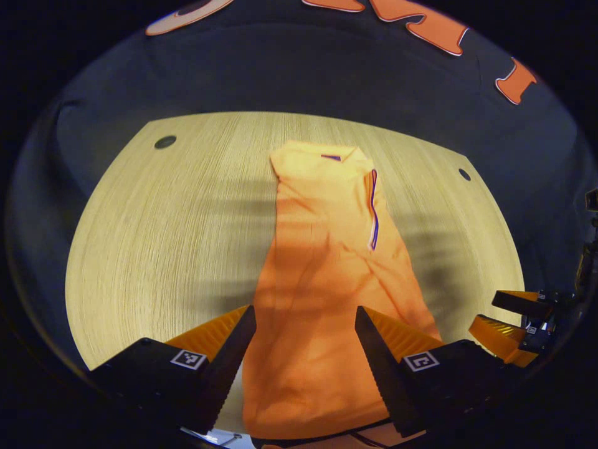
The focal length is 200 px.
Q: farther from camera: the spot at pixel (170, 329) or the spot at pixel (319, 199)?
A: the spot at pixel (319, 199)
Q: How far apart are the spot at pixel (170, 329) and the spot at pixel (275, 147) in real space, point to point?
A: 38.5 cm
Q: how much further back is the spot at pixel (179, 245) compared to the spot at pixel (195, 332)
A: 14.8 cm
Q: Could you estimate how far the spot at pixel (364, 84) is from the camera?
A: 32.1 cm
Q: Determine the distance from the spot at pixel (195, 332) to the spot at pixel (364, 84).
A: 53.0 cm
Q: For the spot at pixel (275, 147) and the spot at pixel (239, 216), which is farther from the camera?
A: the spot at pixel (275, 147)
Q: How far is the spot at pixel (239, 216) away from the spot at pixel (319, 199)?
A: 12.1 cm
